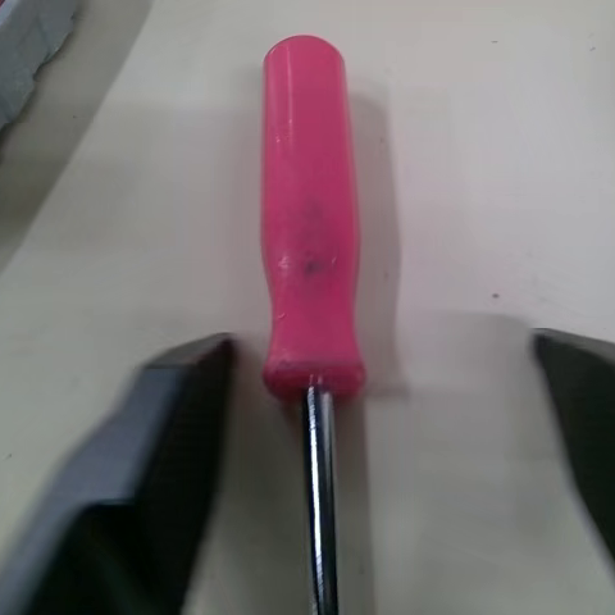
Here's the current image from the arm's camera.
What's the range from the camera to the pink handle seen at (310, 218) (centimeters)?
10cm
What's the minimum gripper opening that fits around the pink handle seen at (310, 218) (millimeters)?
19mm
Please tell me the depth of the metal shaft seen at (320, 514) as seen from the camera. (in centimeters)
8cm
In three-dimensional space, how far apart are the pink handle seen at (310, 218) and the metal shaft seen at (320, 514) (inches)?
2in
